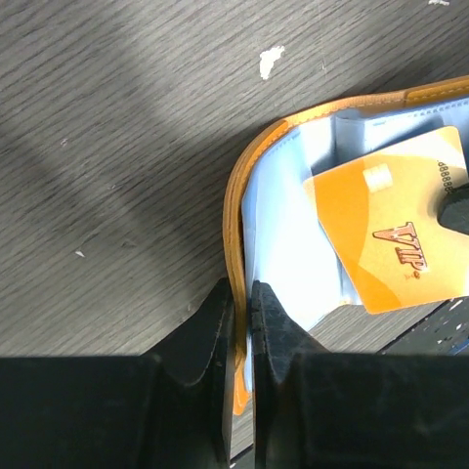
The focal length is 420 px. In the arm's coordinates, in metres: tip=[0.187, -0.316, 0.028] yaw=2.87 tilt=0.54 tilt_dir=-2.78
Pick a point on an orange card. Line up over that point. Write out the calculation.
Orange card: pixel (413, 263)
Going straight down, the gripper lands at: (221, 264)
Gap right in the image ~ 0.070 m
Gap up in the image ~ -0.003 m
Image right, in the arm's axes = (cos(yaw), sin(yaw)) = (cos(2.87), sin(2.87)) = (-0.963, 0.268)
Image up, in the arm's axes = (-sin(yaw), cos(yaw)) = (-0.268, -0.963)
Move = gap right * image right + gap up * image up = 0.070 * (-0.963, 0.268) + (-0.003) * (-0.268, -0.963) = (-0.067, 0.022) m
Target = tip + move = (0.187, -0.316) + (-0.067, 0.022) = (0.120, -0.294) m
Distance to move = sqrt((-0.067)**2 + 0.022**2) = 0.071 m
Lined up before moving (within 0.02 m)? 0.071 >= 0.02, so no
